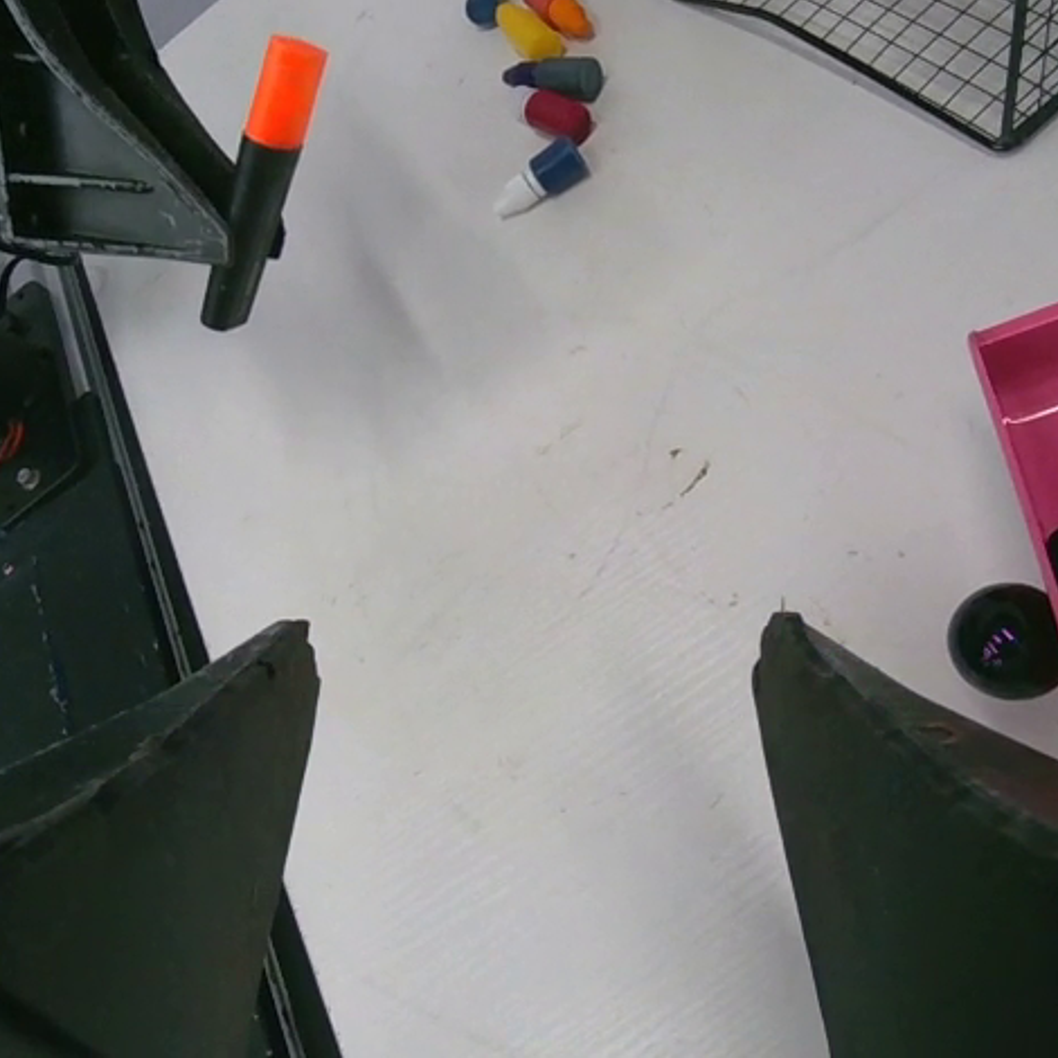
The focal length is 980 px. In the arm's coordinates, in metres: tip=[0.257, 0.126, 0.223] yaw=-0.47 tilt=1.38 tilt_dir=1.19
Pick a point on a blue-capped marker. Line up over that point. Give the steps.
Blue-capped marker: at (559, 169)
Going straight down, the gripper lands at: (803, 850)
Error right in the picture ≈ -0.078 m
Error up in the picture ≈ 0.328 m
Picture right, in the arm's axes = (cos(yaw), sin(yaw)) = (cos(-0.47), sin(-0.47)) = (0.892, -0.453)
Picture up, in the arm's axes = (-sin(yaw), cos(yaw)) = (0.453, 0.892)
Move = error right · picture right + error up · picture up = -0.078 · (0.892, -0.453) + 0.328 · (0.453, 0.892) = (0.079, 0.328) m
Target = tip + move = (0.257, 0.126) + (0.079, 0.328) = (0.336, 0.454) m
Distance to move = √(0.079² + 0.328²) = 0.337 m
Lined up already (within 0.02 m)? 0.337 ≥ 0.02, so no
